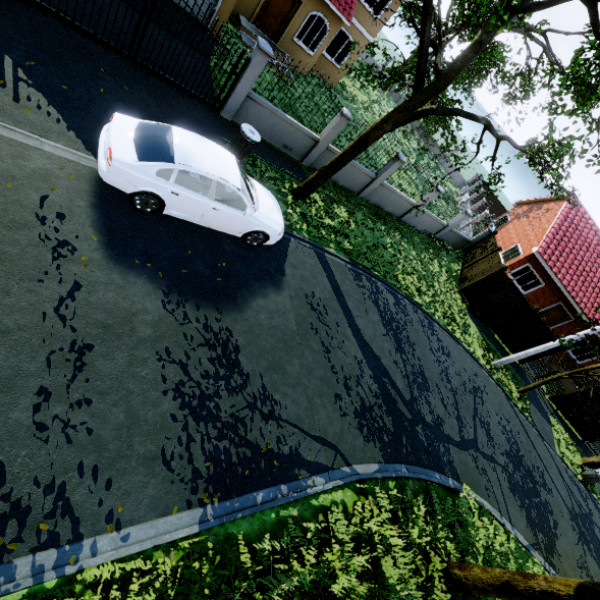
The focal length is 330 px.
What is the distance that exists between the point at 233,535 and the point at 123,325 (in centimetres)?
390

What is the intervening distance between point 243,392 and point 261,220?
421 centimetres

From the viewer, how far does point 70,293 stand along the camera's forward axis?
5.34m

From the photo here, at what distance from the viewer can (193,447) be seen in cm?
544

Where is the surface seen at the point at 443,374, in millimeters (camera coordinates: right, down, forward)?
(5626, 2912, 12706)

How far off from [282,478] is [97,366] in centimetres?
388

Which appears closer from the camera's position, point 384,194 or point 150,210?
point 150,210

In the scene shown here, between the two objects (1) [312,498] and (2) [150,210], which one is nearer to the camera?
(1) [312,498]

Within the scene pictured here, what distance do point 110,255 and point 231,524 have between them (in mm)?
5171

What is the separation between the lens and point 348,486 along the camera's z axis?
719 cm

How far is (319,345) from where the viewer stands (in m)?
8.73

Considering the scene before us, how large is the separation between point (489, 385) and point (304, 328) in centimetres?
1149

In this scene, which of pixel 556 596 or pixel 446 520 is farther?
pixel 446 520

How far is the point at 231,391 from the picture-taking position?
252 inches

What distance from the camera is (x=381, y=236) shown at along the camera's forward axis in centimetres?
1543

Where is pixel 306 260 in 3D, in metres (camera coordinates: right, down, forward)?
(0.20, -1.25, 10.29)

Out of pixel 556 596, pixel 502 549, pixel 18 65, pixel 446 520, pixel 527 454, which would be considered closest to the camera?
pixel 556 596

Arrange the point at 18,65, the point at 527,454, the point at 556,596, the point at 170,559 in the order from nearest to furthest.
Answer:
the point at 170,559
the point at 556,596
the point at 18,65
the point at 527,454

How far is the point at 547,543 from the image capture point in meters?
11.7

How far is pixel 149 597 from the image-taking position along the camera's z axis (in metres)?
4.15

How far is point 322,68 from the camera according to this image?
2014 cm

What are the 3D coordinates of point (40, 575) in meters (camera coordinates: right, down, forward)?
(-2.97, 3.15, 3.73)

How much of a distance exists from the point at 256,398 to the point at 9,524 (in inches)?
152
